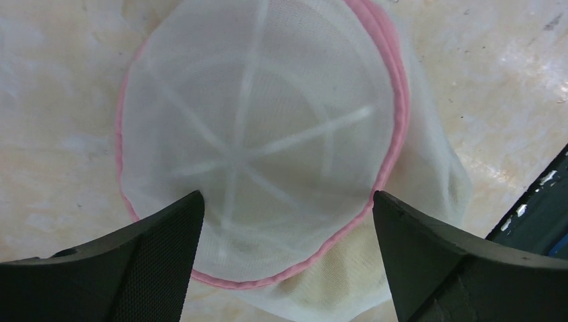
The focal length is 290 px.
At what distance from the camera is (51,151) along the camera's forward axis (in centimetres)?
17.2

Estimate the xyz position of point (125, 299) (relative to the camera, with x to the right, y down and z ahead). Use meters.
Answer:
(-0.044, 0.037, 0.077)

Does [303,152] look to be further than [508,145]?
No

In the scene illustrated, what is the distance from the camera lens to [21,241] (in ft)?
0.636

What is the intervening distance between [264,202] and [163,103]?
0.223 ft

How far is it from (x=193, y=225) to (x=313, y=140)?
0.220 feet

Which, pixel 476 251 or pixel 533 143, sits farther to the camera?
pixel 533 143

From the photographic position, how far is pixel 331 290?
179mm

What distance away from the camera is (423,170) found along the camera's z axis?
145 millimetres

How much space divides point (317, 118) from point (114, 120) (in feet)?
0.400

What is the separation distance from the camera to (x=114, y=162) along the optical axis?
0.589 feet

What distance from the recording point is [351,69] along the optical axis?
125 millimetres

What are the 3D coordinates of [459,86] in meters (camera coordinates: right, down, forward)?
(0.111, -0.049, 0.187)

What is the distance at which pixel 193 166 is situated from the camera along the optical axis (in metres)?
0.140

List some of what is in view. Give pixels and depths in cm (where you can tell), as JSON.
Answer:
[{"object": "pink-rimmed white mesh laundry bag", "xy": [261, 114]}, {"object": "beige table", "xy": [510, 80], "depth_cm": 19.0}]

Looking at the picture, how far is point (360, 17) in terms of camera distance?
4.76 inches

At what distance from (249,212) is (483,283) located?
107 millimetres

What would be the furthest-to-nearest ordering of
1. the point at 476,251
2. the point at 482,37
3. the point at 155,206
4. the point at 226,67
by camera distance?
1. the point at 482,37
2. the point at 155,206
3. the point at 226,67
4. the point at 476,251
